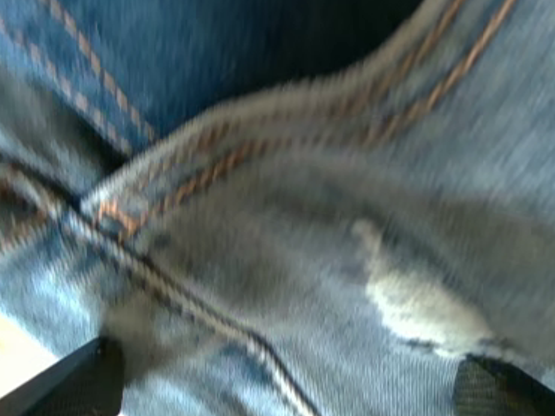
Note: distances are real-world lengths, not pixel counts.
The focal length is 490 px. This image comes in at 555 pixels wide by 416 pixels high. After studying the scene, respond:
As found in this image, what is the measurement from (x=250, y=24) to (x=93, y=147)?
1.46 inches

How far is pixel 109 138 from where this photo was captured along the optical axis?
88 mm

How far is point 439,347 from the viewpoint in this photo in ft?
0.302

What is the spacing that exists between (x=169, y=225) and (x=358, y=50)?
46 mm

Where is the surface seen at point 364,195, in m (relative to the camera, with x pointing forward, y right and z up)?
(0.081, 0.015, 0.002)

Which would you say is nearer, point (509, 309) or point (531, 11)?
point (531, 11)

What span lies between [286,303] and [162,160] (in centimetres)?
3.5

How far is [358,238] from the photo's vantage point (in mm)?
85

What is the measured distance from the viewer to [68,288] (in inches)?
3.85

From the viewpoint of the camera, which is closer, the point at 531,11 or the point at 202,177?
the point at 531,11

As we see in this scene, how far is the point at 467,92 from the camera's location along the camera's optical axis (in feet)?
0.229

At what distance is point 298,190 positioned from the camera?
8.4cm

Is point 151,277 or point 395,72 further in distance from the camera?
point 151,277

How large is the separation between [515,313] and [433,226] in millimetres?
23

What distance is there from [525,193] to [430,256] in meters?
0.019

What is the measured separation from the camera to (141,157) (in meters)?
0.087

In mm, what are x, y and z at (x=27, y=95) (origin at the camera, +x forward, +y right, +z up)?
(86, -44, 20)

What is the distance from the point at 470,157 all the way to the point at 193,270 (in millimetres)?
54

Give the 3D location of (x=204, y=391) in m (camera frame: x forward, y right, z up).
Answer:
(0.107, -0.016, -0.040)

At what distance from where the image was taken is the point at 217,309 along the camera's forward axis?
9.8cm

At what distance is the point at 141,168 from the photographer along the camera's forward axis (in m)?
0.087
